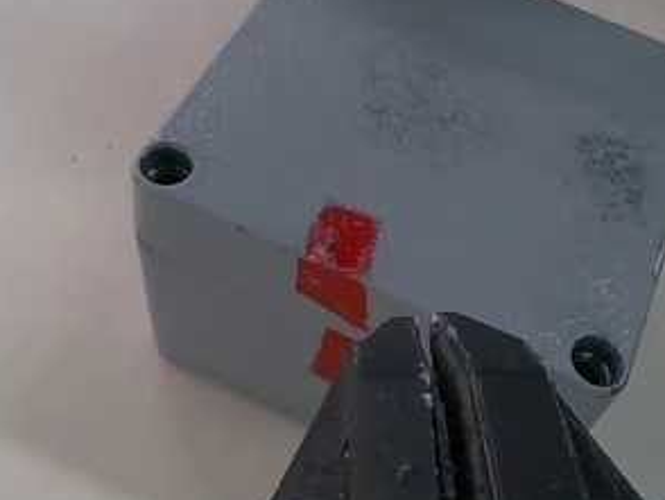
Seen from the camera, pixel (x=191, y=188) lies at a depth of 12.7 centimetres.
Pixel (x=238, y=419) is at a depth of 16.4 centimetres.
From the viewpoint of this photo, pixel (x=109, y=433) is 16.0 centimetres away.
